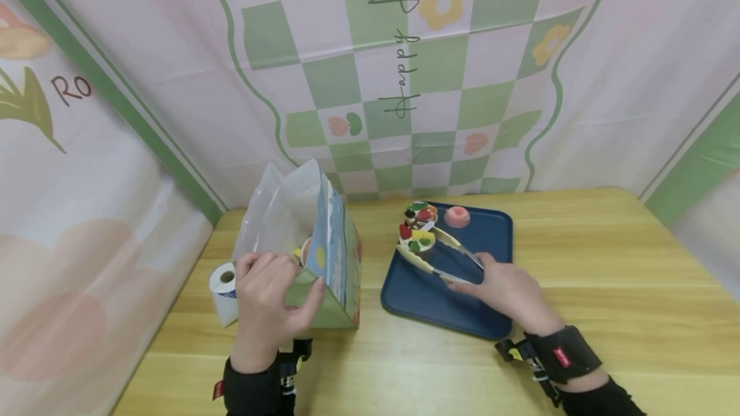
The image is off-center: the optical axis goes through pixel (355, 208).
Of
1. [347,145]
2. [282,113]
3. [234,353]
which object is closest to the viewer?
[234,353]

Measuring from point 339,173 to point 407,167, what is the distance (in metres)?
0.155

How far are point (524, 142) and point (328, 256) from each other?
47.7 cm

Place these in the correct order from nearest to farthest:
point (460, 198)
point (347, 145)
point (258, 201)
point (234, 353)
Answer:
point (234, 353) < point (258, 201) < point (347, 145) < point (460, 198)

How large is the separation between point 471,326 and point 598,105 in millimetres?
485

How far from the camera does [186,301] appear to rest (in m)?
0.576

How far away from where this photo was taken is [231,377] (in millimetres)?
295

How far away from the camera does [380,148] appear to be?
0.572 meters

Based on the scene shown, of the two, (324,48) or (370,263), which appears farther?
(370,263)

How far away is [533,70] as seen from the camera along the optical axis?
43.8 cm

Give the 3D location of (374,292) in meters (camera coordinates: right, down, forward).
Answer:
(0.036, 0.178, 0.524)

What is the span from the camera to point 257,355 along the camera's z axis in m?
0.287

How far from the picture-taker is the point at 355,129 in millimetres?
531

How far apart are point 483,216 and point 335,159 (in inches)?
14.24

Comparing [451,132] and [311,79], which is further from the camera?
[451,132]

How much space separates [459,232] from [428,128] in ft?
0.864

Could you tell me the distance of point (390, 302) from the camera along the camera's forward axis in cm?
51.5

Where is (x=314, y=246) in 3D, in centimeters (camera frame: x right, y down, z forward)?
(-4.8, 4.9, 31.8)

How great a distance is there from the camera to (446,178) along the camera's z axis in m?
0.636

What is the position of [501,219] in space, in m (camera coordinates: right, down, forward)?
(0.319, 0.029, 0.604)

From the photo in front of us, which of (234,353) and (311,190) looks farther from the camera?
(311,190)

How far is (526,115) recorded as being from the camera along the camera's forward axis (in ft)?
1.665

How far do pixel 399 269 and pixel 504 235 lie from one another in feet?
0.766
